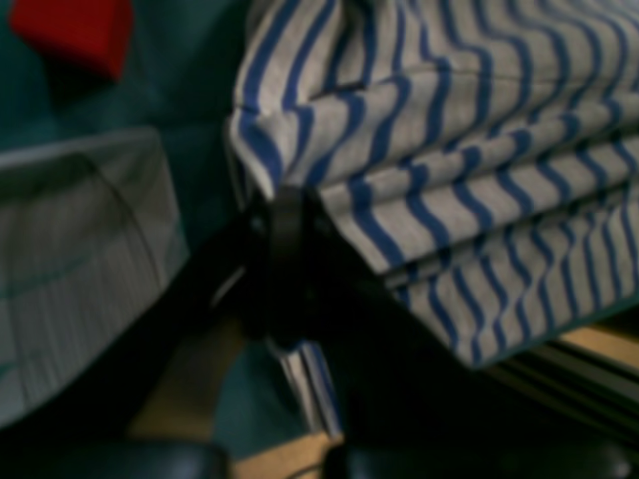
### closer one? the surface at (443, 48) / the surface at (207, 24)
The surface at (207, 24)

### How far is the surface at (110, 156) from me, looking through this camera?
Roughly 145 millimeters

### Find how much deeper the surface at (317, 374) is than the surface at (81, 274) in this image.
Roughly 38 millimeters

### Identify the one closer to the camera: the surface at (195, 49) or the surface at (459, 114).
The surface at (195, 49)

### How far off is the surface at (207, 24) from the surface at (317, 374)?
Roughly 176 millimeters

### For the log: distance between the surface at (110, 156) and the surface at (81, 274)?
Roughly 54 millimeters

